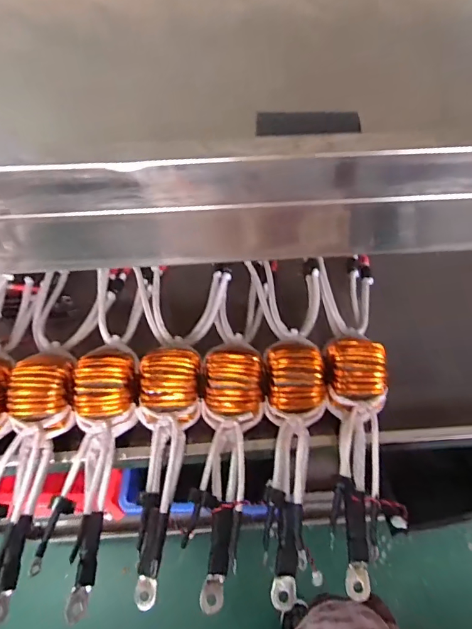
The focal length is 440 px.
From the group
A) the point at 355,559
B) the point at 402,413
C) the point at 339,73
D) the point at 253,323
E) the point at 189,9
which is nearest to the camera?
the point at 339,73

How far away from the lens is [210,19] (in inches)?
10.33

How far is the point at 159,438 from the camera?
468mm

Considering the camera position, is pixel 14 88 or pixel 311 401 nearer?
pixel 14 88

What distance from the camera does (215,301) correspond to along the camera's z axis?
0.564 meters

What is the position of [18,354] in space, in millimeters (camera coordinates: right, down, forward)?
(-272, 51, 549)

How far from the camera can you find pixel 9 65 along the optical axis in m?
0.238

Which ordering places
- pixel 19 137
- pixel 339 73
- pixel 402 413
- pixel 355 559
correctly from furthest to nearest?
pixel 402 413 > pixel 355 559 > pixel 339 73 > pixel 19 137

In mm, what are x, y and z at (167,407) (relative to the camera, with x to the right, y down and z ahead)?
(-74, 100, 476)

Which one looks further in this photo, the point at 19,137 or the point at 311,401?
the point at 311,401

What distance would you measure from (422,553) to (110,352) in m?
1.204

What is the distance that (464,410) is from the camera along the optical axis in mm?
647

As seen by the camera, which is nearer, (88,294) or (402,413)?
(88,294)

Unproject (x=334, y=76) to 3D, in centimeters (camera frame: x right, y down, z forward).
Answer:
(5.0, -12.0, 22.2)

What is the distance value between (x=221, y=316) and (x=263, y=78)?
0.350 m

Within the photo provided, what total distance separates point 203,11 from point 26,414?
40.3 cm

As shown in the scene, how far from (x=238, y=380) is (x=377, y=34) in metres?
0.329

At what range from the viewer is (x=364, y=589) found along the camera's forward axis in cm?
43.1

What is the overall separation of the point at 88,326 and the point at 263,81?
0.400 m

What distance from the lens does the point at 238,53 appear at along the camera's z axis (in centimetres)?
24.2

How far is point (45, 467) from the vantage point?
46.9 cm

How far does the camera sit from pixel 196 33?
0.838 feet

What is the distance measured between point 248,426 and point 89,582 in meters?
0.218
